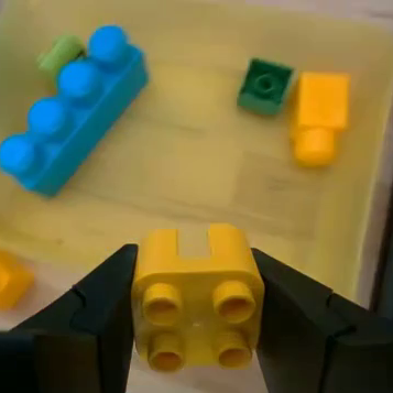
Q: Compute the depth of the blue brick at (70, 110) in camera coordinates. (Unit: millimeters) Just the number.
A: 242
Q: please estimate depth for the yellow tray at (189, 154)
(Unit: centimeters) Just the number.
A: 27.6
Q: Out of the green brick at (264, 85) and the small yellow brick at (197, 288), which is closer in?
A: small yellow brick
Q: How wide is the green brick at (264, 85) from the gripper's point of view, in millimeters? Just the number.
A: 32
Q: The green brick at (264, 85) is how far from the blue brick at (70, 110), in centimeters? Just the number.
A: 14.0
